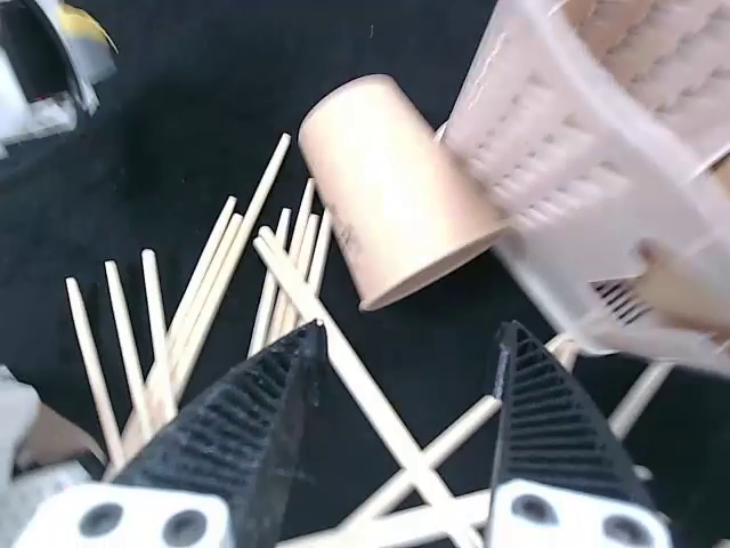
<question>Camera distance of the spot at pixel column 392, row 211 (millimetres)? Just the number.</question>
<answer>198</answer>
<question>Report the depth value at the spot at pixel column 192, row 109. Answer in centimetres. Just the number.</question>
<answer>27.1</answer>
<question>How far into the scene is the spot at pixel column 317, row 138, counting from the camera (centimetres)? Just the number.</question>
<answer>22.1</answer>
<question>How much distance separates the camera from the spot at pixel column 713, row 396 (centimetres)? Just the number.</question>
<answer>26.0</answer>
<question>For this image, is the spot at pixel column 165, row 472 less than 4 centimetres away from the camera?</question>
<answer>nope</answer>
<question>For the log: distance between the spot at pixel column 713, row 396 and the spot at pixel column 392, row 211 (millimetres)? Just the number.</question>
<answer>196</answer>
